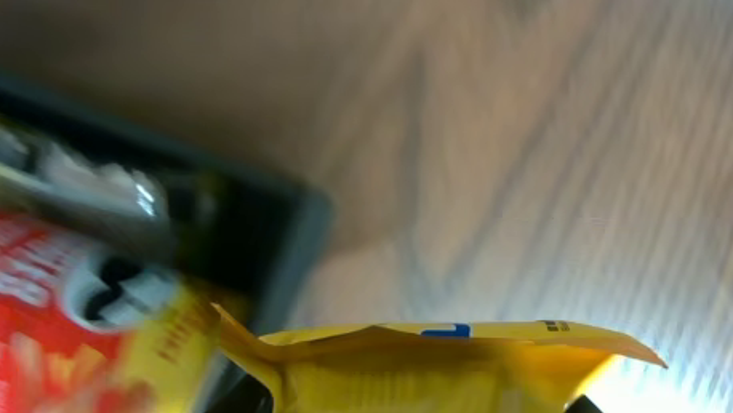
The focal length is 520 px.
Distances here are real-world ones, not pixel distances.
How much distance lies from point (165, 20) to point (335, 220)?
0.367ft

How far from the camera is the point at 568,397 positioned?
7.0 centimetres

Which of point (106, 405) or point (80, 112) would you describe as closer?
point (106, 405)

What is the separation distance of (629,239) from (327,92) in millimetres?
144

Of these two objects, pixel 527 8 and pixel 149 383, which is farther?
pixel 527 8

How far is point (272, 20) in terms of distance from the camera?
225mm

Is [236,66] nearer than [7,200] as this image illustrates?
No

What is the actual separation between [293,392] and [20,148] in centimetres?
17.3

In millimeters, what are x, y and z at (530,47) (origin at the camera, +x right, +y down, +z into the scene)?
(72, -70, 221)

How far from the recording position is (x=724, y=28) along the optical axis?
22.0cm

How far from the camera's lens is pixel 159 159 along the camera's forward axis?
21.5 cm

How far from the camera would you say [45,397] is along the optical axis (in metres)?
0.150

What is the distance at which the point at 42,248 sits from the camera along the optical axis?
0.167 meters

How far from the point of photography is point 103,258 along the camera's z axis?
17.1 centimetres

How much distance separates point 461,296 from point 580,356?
14.5cm

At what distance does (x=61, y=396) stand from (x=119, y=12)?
15.7 centimetres

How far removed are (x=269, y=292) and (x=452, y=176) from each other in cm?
8.9

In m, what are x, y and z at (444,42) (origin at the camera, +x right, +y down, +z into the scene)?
(0.034, -0.071, 0.222)

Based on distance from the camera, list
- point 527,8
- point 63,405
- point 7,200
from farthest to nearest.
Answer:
point 527,8 > point 7,200 > point 63,405

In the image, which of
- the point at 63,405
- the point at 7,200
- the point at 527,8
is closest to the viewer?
the point at 63,405

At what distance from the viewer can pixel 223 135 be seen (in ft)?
0.730

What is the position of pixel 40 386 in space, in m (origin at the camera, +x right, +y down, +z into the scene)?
(-0.090, 0.050, 0.150)

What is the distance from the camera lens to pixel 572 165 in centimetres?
21.8
